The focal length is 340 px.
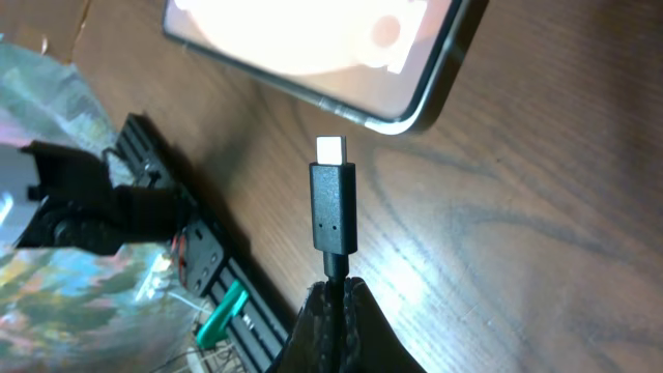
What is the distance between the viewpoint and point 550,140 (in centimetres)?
21.6

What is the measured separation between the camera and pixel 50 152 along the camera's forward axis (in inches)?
11.11

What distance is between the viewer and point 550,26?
22.3cm

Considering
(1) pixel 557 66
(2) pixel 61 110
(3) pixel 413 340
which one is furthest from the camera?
(2) pixel 61 110

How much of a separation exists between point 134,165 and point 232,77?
0.642ft

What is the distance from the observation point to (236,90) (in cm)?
39.3

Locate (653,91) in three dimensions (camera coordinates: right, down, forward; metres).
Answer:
(0.187, -0.054, 0.191)

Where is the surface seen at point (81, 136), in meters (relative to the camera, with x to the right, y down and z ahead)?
(-0.630, -0.124, 0.849)

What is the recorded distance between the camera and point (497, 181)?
0.758ft

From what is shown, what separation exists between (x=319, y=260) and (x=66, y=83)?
79.6 centimetres

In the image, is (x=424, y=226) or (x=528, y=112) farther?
(x=424, y=226)

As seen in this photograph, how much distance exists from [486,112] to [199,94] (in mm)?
346

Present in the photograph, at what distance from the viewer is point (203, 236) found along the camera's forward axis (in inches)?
14.01

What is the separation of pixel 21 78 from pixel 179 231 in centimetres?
64.3

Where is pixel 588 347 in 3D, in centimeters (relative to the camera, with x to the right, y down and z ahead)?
(15.3, 9.5, 19.5)

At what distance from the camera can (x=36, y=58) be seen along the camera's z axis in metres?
0.69

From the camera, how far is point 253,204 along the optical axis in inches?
14.14

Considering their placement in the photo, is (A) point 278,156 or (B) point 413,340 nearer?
(B) point 413,340

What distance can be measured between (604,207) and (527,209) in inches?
1.56

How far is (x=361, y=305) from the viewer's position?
0.08 metres

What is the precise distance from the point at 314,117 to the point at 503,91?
0.538 ft

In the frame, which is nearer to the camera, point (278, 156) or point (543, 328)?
point (543, 328)

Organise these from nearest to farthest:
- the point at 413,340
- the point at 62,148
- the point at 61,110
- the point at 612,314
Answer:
1. the point at 612,314
2. the point at 413,340
3. the point at 62,148
4. the point at 61,110
